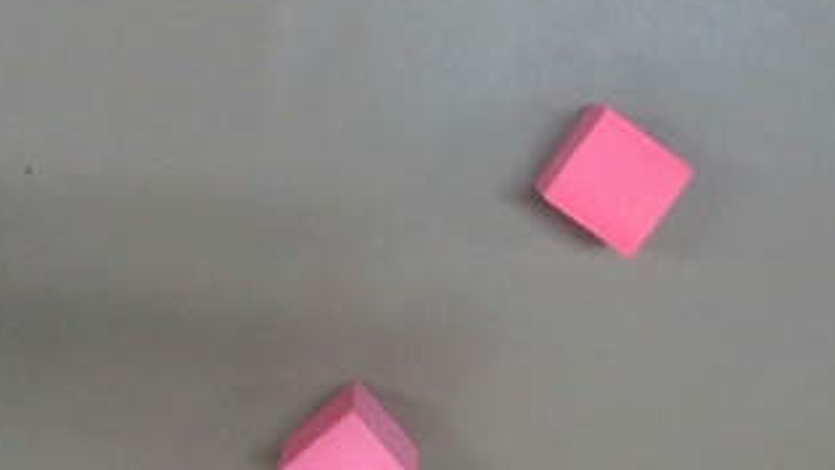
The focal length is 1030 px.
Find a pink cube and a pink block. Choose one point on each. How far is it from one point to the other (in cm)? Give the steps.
Pink cube: pixel (609, 178), depth ≈ 56.7 cm
Pink block: pixel (350, 460), depth ≈ 58.1 cm
Offset across the image ≈ 21.6 cm
Depth offset = 58.1 - 56.7 = 1.4 cm
Total distance = √(offset across the image² + depth offset²) = √(21.6² + 1.4²) = 21.6 cm
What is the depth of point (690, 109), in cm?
62.2
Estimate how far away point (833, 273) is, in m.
0.625
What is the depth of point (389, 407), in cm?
63.9
